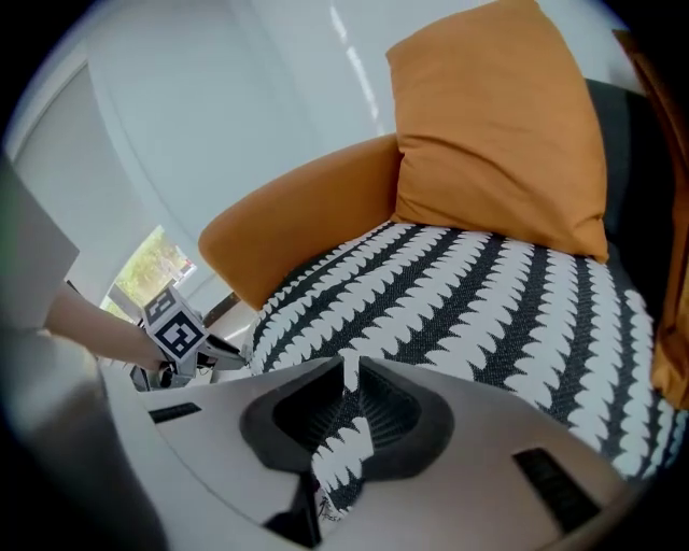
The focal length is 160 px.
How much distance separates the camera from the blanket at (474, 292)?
It's 13.9cm away.
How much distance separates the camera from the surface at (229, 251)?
It's 23.5cm away.
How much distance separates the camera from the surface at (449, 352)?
It's 11.4cm away.
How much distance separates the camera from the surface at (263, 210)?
It's 23.9cm away.
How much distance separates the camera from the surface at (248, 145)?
It's 66.4cm away.
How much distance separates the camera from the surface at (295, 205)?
It's 25.8cm away.
